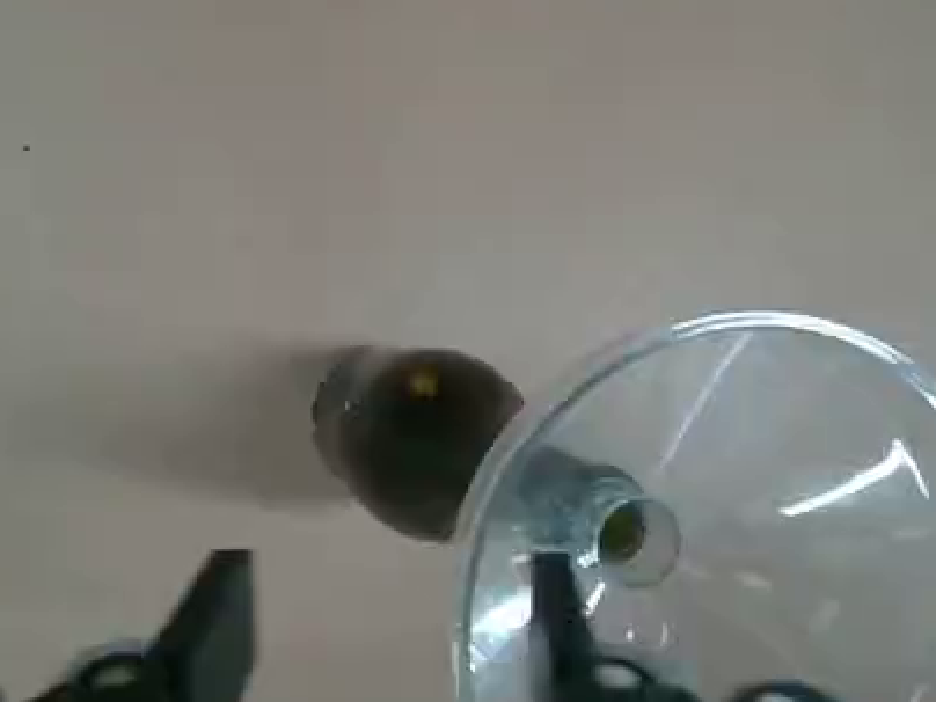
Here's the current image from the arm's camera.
How far should the hand move laterally to line up with the funnel in millimetres?
=> Right: 86 millimeters
How far away along the pointing direction is the funnel from the gripper fingertips in millimetres?
=> 73 millimeters
Quick sanity check: is the dark bottle closer than 400 millimeters to the end effector tips? Write 1 for yes and 0 for no.
=> 1
